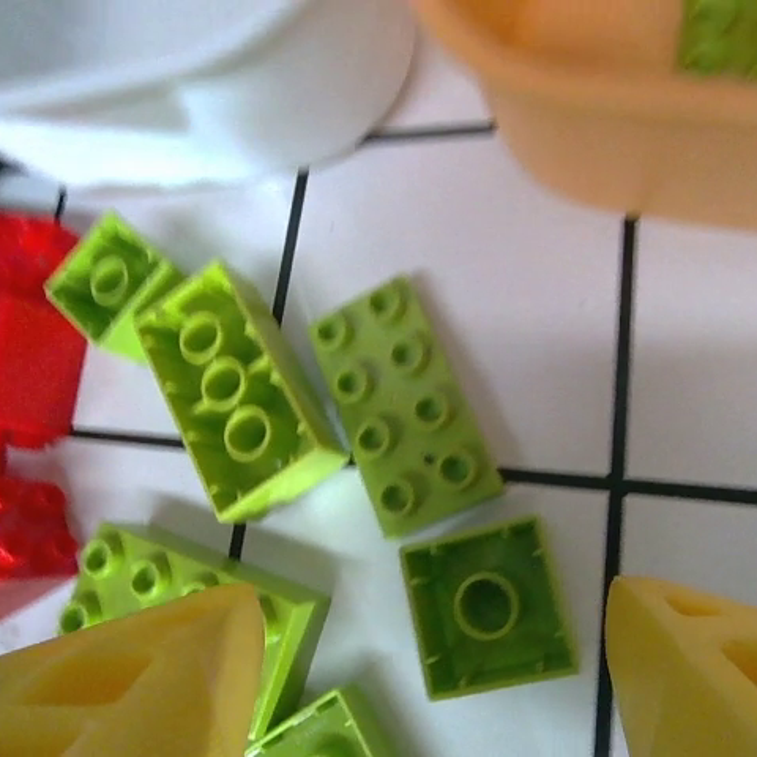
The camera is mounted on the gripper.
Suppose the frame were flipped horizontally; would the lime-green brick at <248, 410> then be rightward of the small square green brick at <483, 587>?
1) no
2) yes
2

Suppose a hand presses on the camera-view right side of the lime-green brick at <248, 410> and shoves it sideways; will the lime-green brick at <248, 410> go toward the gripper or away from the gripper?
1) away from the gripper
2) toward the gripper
1

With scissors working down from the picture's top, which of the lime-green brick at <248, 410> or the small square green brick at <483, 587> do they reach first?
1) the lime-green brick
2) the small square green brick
1

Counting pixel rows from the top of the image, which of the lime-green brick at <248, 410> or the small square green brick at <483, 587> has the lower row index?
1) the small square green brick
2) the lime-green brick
2

